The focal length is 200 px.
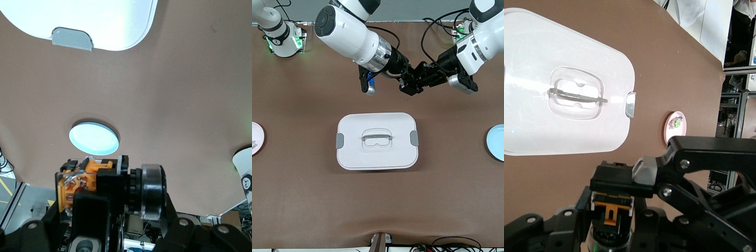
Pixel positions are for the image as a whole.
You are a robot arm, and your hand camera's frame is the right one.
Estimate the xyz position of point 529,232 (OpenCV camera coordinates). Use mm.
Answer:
(-51, 54, 100)

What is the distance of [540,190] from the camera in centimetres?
52.3

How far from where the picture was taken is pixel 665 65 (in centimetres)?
86.2

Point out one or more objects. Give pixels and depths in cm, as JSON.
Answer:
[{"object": "orange switch", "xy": [610, 212], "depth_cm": 13.0}]

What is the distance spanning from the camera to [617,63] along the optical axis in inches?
18.39

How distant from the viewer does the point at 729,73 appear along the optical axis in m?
1.33

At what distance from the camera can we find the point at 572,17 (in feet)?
1.75

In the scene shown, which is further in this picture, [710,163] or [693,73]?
[693,73]

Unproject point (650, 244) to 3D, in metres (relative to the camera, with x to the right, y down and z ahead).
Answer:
(0.009, 0.050, 0.085)

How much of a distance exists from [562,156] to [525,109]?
25.4cm

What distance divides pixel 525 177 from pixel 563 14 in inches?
16.50

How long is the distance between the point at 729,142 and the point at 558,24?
1.159 ft

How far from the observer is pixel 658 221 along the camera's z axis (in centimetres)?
11.2

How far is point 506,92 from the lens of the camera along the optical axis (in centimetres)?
30.6

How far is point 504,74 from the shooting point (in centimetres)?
30.2

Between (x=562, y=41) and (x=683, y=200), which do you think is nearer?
(x=683, y=200)

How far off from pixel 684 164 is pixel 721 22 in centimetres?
137.7

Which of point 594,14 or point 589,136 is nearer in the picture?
point 589,136
